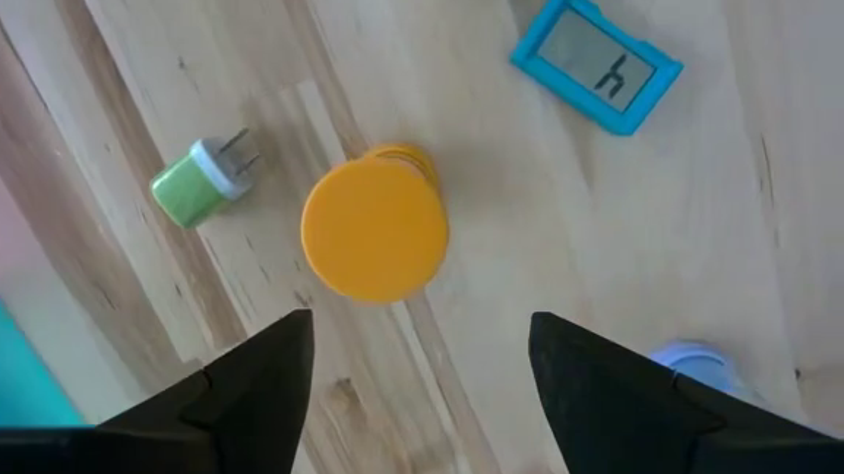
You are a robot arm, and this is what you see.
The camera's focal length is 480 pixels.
Input: Roughly how long would you say the green plug adapter @ x=201, y=182 is? Tell me briefly.
Output: Around 52 mm, longest side.
Input: I'd like to know the distance between the yellow-capped sand timer @ x=375, y=224 and the green plug adapter @ x=201, y=182. Tell me briefly.
Output: About 110 mm, straight-line.
Input: i wonder if the green plug adapter @ x=201, y=182 is wider than 44 mm
Output: no
Input: Say which is more distant from the camera: the yellow-capped sand timer @ x=375, y=224 or the green plug adapter @ x=201, y=182. Tell me briefly.
Output: It would be the green plug adapter.
